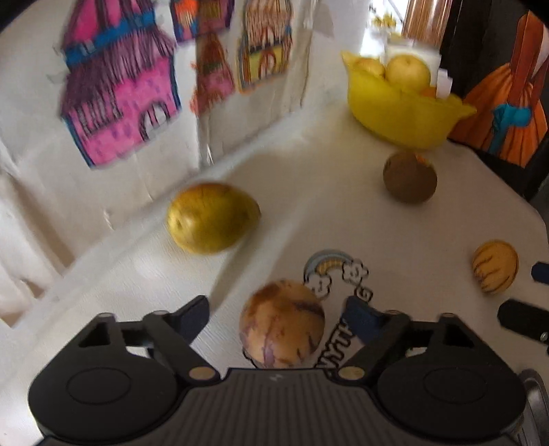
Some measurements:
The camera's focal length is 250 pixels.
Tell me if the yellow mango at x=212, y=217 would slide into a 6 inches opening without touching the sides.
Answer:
yes
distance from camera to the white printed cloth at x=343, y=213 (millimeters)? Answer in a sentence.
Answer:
The estimated depth of the white printed cloth at x=343, y=213 from the camera is 229 millimeters.
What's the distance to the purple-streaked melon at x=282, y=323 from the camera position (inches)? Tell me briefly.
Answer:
The purple-streaked melon at x=282, y=323 sits 4.6 inches from the camera.
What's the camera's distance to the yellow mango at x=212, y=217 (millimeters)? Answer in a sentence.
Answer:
The yellow mango at x=212, y=217 lies at roughly 152 millimeters from the camera.
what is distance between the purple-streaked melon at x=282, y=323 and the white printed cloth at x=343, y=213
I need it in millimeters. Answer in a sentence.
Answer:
Taking depth into account, the purple-streaked melon at x=282, y=323 and the white printed cloth at x=343, y=213 are 141 millimeters apart.
